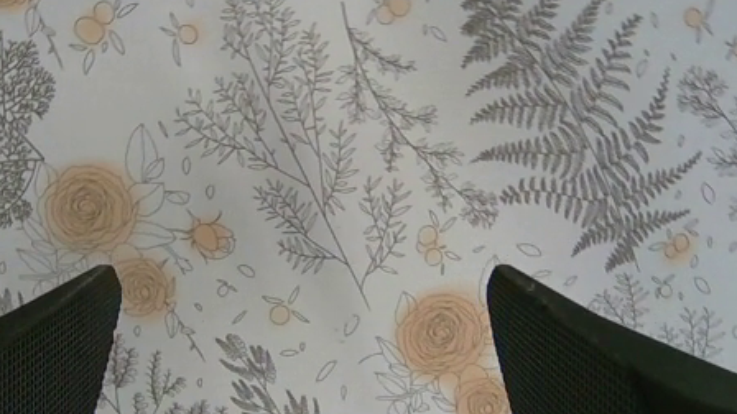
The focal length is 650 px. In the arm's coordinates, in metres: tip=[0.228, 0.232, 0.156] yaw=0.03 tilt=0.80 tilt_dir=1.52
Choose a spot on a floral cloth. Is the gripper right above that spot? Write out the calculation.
Floral cloth: pixel (324, 91)
Where the gripper would land: (279, 213)
Error right in the picture: about 0.020 m
Error up in the picture: about 0.055 m
Picture right, in the arm's axes = (cos(yaw), sin(yaw)) = (cos(0.03), sin(0.03)) = (1.000, 0.030)
Picture up, in the arm's axes = (-sin(yaw), cos(yaw)) = (-0.030, 1.000)
Move = error right * picture right + error up * picture up = 0.020 * (1.000, 0.030) + 0.055 * (-0.030, 1.000) = (0.018, 0.056) m
Target = tip + move = (0.228, 0.232) + (0.018, 0.056) = (0.246, 0.288) m
Distance to move = sqrt(0.018^2 + 0.056^2) = 0.059 m
Lined up (within 0.02 m)? 0.059 >= 0.02, so no
